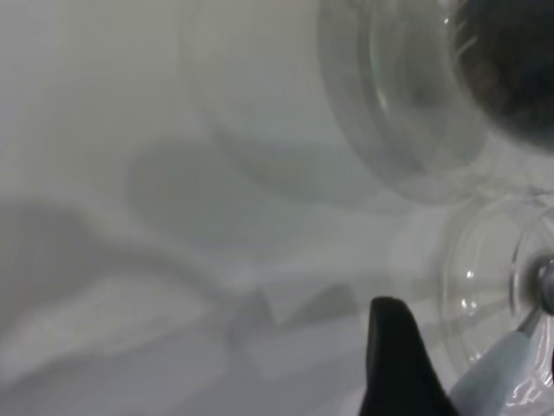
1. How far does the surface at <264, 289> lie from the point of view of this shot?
about 161 millimetres
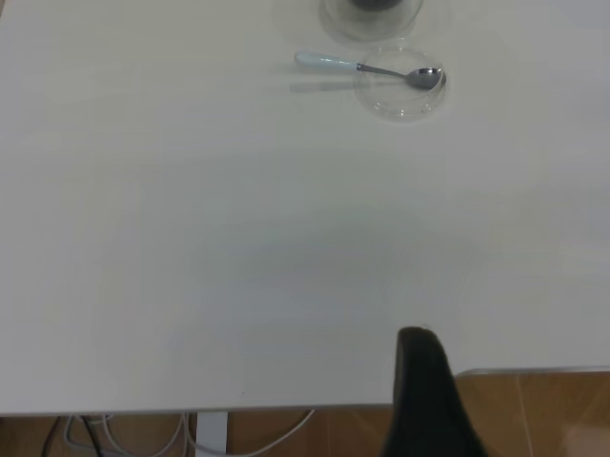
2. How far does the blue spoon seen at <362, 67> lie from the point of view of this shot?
about 588 millimetres
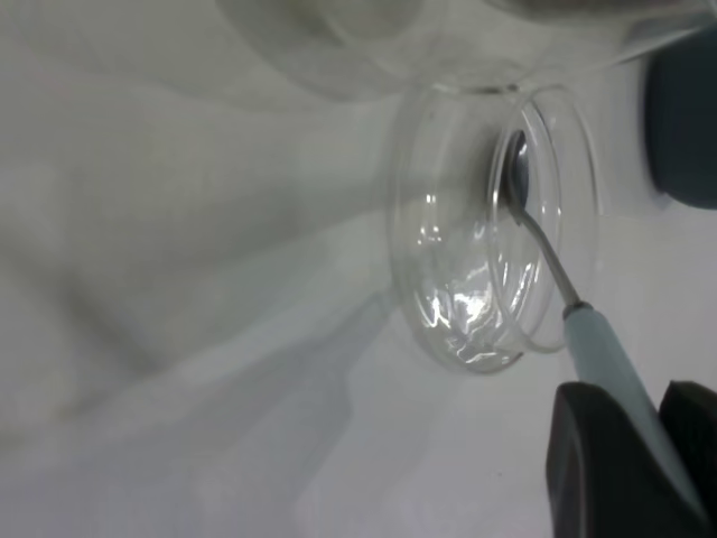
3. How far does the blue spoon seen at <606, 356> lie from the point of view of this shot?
about 138 millimetres
